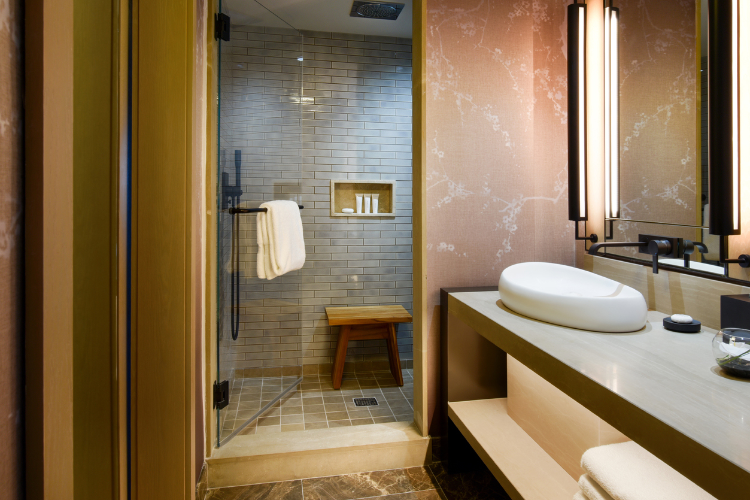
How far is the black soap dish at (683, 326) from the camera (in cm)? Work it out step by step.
Opposite edges: (662, 323), (700, 327)
Actual span: about 12.3 cm
Span in pixels = sqrt((700 - 662)^2 + (327 - 323)^2) = 38 px
Focal length: about 520 px
Depth = focal length * actual span / span in pixels = 520 * 12.3 / 38 = 168.3 cm
